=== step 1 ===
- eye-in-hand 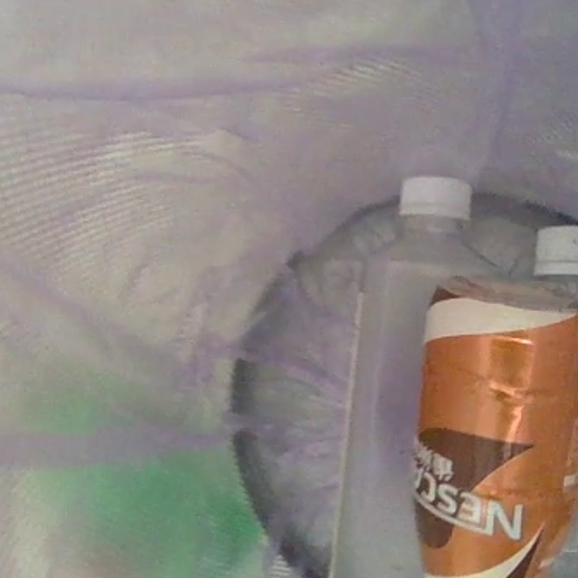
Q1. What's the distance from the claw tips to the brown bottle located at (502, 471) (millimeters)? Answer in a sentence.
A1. The distance separating the brown bottle located at (502, 471) from the fingertips is 143mm.

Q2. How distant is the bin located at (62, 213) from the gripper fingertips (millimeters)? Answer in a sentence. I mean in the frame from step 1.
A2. From the fingertips, the distance to the bin located at (62, 213) comes to 120mm.

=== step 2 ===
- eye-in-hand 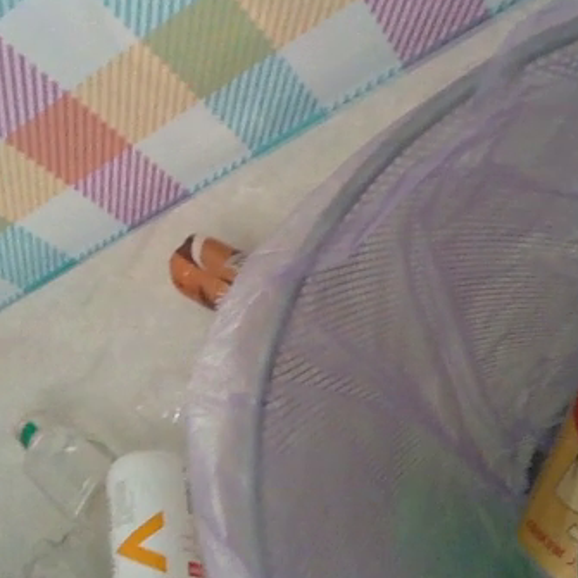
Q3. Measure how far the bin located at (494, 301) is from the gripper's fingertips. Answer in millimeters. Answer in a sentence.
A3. Measured at the fingertips, my distance to the bin located at (494, 301) is 235mm.

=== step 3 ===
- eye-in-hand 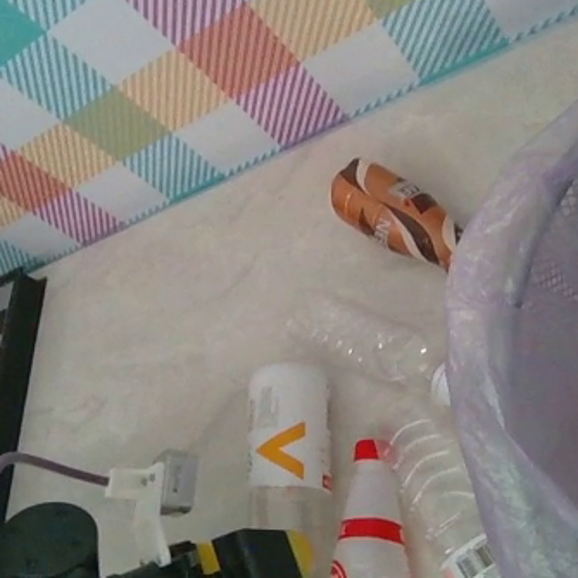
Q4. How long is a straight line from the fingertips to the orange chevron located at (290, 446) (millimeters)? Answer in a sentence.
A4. The distance from the fingertips to the orange chevron located at (290, 446) is 431mm.

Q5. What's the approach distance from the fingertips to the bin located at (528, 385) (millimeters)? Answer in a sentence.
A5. Ignoring sideways offset, the bin located at (528, 385) is ahead of the fingertips along the gripper's pointing direction by 110mm.

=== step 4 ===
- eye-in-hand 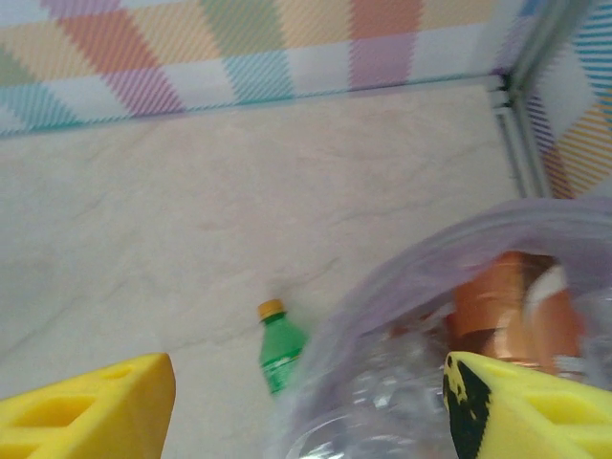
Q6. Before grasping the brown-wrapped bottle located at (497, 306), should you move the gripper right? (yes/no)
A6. Yes

